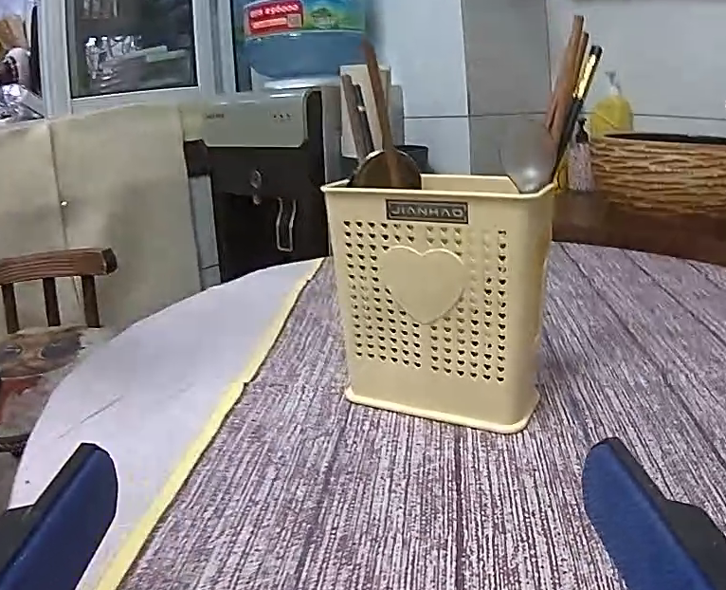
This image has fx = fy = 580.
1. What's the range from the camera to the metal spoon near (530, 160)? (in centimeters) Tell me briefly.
The depth is 34.3 cm.
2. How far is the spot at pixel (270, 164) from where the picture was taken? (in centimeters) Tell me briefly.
About 107.2 cm.
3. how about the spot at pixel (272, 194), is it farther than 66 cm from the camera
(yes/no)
yes
